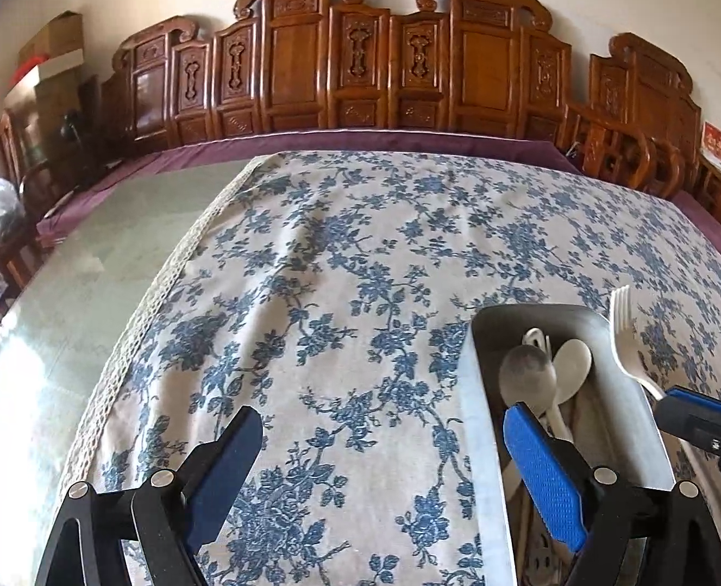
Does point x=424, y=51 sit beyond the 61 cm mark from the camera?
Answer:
yes
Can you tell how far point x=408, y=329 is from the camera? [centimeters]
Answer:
27.5
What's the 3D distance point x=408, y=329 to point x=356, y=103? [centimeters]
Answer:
110.2
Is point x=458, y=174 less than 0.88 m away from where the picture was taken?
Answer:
yes
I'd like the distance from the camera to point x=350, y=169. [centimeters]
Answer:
51.6
